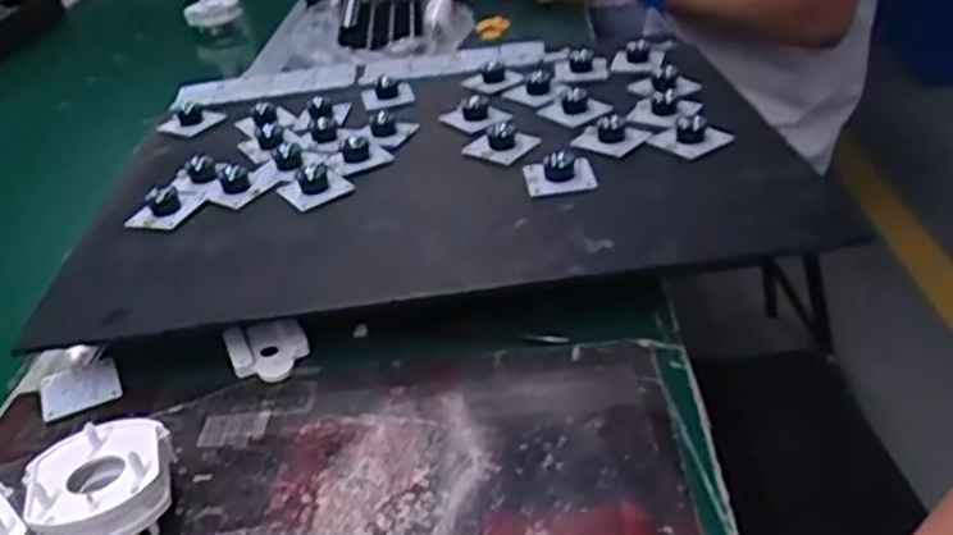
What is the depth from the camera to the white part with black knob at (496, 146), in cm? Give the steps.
Edge pixels: (462, 153), (540, 140)
True size across the line of sight ≈ 5.8 cm
Size in the image = √((540 - 462)² + (153 - 140)²) = 79 px
Focal length ≈ 860 px
Distance from the camera = focal length · true size / size in the image = 860 · 5.8 / 79 = 63.1 cm
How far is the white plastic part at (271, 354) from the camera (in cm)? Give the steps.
Edge pixels: (226, 348), (310, 348)
True size across the line of sight ≈ 4.9 cm
Size in the image = 310 - 226 = 84 px
Distance from the camera = focal length · true size / size in the image = 860 · 4.9 / 84 = 50.2 cm
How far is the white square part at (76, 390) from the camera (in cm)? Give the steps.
Edge pixels: (40, 402), (118, 375)
True size across the line of sight ≈ 4.8 cm
Size in the image = √((118 - 40)² + (402 - 375)²) = 83 px
Distance from the camera = focal length · true size / size in the image = 860 · 4.8 / 83 = 49.7 cm
